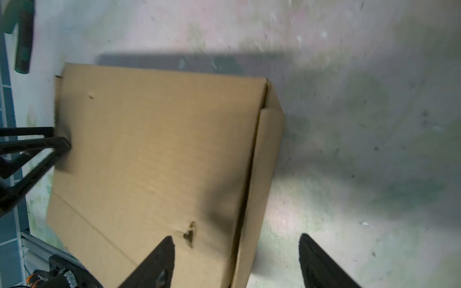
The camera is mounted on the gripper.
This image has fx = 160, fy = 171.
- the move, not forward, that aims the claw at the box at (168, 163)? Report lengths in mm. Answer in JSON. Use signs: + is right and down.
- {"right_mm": -49, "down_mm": -24}
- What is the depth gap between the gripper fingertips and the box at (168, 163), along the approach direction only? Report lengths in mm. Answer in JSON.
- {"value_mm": 43}
